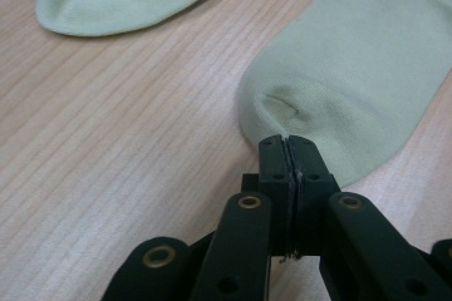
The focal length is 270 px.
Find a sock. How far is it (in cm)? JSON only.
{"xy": [86, 18], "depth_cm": 13.3}
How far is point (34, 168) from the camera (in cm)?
10.8
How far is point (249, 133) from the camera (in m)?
0.111
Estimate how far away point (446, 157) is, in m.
0.118
